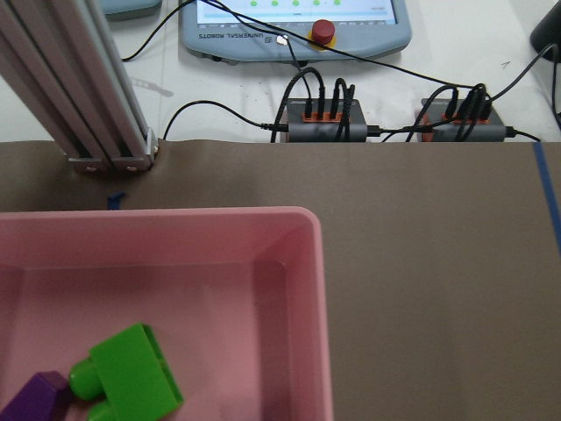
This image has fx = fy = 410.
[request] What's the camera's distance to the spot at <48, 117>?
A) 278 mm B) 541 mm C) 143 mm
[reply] A
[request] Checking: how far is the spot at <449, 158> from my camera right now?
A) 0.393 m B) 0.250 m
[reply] A
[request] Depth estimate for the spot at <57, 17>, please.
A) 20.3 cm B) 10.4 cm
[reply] A
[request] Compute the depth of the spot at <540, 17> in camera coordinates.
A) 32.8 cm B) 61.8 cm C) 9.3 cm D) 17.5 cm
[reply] B
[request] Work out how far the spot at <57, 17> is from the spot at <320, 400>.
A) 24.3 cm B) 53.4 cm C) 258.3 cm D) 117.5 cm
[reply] A
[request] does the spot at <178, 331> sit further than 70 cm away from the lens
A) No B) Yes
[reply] A
